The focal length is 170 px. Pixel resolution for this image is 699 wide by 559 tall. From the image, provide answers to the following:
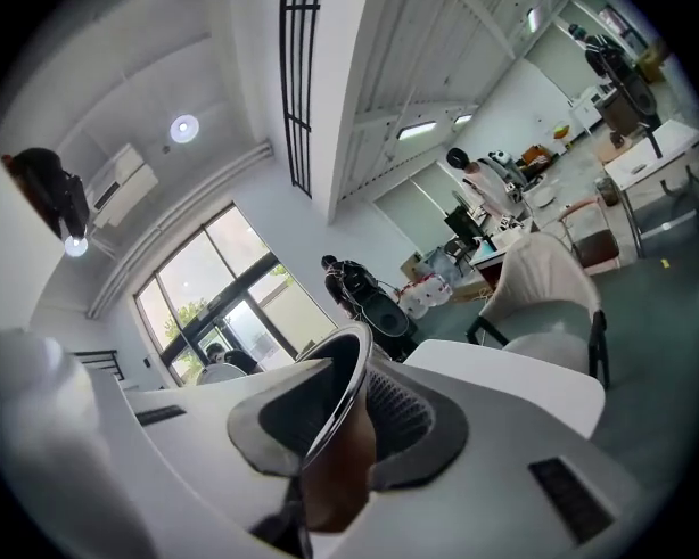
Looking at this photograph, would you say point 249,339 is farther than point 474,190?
Yes

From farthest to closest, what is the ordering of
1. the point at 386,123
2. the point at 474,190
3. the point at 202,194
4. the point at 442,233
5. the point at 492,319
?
the point at 442,233, the point at 202,194, the point at 386,123, the point at 474,190, the point at 492,319

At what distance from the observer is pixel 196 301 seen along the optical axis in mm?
2874

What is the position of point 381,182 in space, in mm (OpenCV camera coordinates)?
(809, -2395, 3879)

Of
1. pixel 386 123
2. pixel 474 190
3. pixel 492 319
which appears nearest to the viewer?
pixel 492 319

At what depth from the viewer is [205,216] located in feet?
10.171

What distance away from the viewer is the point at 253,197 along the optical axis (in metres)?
3.295

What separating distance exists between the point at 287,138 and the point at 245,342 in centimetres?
381.8

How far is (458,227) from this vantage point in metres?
3.484

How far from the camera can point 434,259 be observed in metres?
3.071

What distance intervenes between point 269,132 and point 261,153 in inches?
22.35

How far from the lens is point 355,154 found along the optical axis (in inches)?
94.81

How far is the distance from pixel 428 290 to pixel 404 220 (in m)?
1.960

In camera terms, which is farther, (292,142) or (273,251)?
(273,251)

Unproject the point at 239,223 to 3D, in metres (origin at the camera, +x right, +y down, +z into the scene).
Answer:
(-2.484, -1.250, 3.387)

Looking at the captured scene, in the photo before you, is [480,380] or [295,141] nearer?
[480,380]

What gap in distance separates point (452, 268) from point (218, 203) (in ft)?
17.212

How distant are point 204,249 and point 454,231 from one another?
5.738 meters

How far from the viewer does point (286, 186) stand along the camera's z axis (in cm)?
344.4

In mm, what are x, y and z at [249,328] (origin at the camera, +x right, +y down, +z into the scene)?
(-1936, 965, 3021)

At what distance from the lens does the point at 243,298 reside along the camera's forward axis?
309.5 centimetres

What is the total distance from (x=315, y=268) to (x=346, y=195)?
176.1 centimetres

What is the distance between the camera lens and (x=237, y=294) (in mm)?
3053
